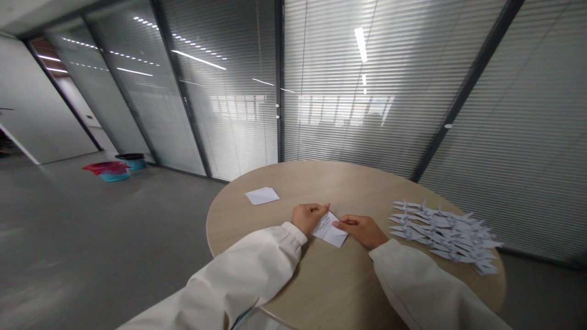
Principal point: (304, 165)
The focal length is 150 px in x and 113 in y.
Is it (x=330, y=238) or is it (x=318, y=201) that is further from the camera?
(x=318, y=201)

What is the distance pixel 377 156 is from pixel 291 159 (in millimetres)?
728

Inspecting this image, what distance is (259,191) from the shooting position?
53.5 centimetres

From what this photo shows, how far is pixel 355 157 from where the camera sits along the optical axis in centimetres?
117.1

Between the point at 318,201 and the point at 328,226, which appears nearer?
the point at 328,226

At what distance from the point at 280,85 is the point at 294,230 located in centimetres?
124.9

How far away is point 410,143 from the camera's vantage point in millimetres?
1051

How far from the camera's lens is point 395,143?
107.8cm

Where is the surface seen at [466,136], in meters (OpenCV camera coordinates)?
(0.965, -0.232, 0.871)

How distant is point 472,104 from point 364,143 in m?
0.600

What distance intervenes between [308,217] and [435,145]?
42.38 inches

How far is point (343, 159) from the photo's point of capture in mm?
1204

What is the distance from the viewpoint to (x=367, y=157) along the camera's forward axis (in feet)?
3.755

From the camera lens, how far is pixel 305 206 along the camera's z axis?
0.336 metres

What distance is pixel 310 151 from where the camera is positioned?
4.192 feet

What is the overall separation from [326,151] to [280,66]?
0.878 m

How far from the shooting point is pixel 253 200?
485mm

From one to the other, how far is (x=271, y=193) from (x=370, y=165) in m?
0.892

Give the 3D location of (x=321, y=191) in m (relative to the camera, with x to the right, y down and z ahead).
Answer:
(0.069, 0.136, 0.579)

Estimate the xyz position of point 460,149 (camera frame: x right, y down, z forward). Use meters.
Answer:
(0.965, -0.132, 0.901)
